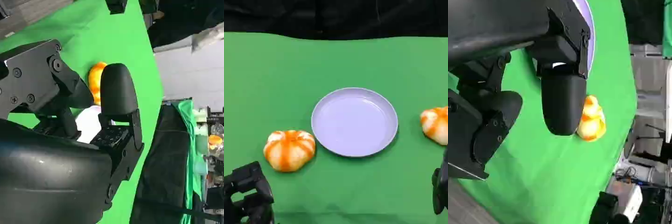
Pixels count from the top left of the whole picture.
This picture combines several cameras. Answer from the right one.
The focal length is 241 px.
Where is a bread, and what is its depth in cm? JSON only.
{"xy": [591, 119], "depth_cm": 51.8}
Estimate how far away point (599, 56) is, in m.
0.602
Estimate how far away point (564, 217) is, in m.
0.525
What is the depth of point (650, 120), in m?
3.537
